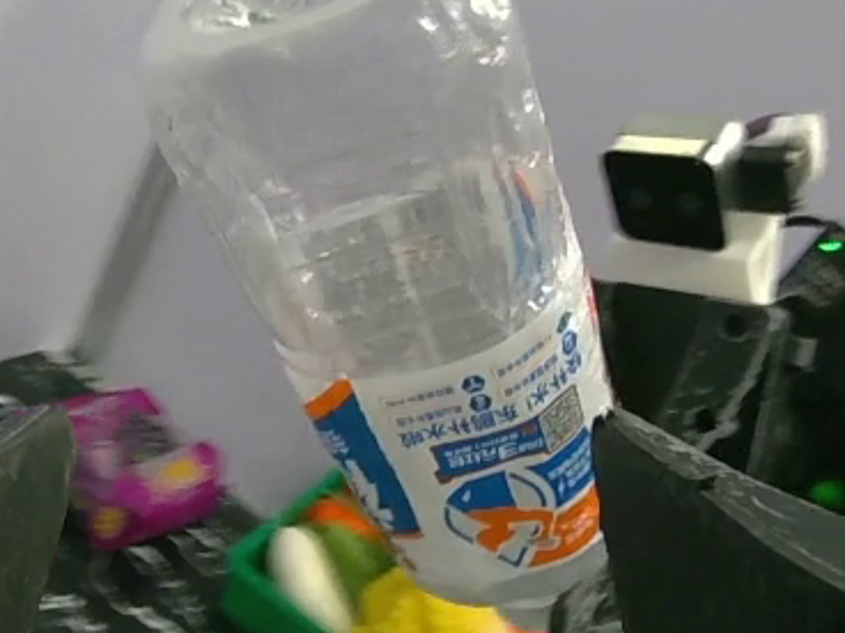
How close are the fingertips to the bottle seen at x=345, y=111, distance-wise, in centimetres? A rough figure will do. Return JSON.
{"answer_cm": 5}
